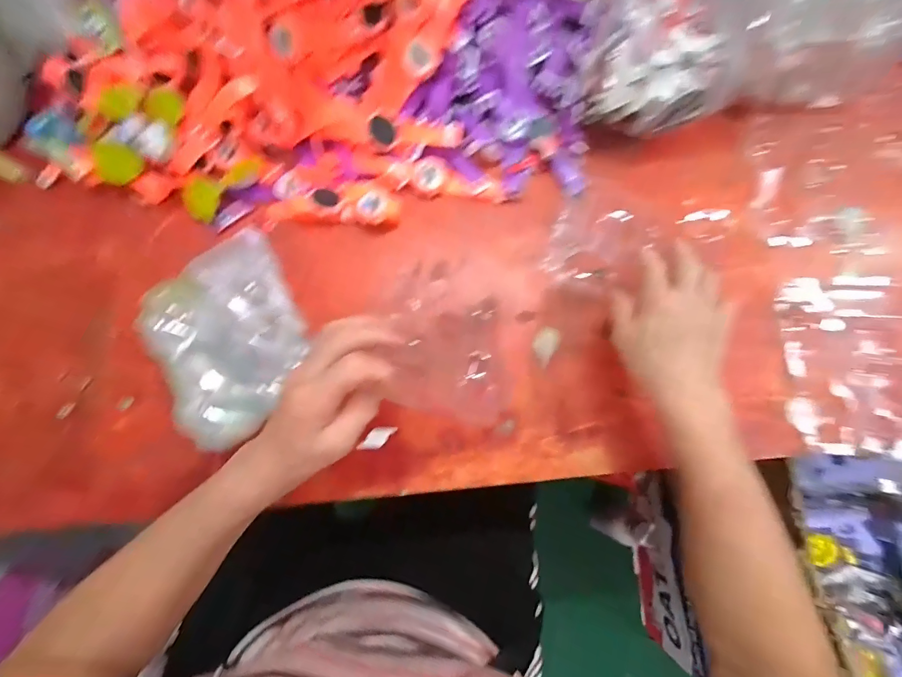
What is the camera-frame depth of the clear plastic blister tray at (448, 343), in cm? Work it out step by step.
Edges: (473, 259), (473, 426)
Physical span across the view ≈ 16.8 cm
Span in pixels = 426 - 259 = 167 px
Focal length ≈ 400 px
Distance from the camera = focal length × physical span / span in pixels = 400 × 16.8 / 167 = 40.2 cm
